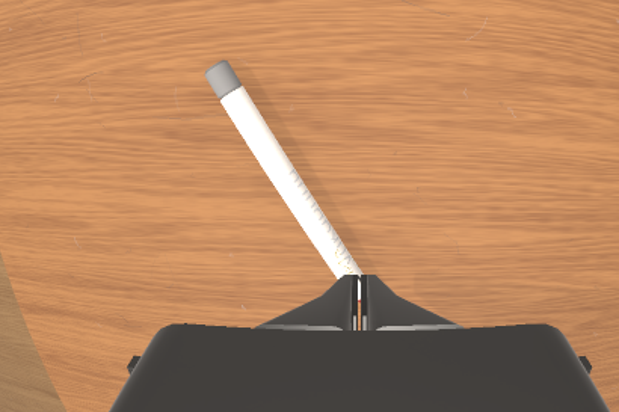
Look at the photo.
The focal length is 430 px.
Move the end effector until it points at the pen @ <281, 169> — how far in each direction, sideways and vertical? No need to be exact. 3cm to the left, 4cm up
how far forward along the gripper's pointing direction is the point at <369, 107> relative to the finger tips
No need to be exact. 2cm
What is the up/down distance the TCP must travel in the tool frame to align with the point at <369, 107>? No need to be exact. 6cm up
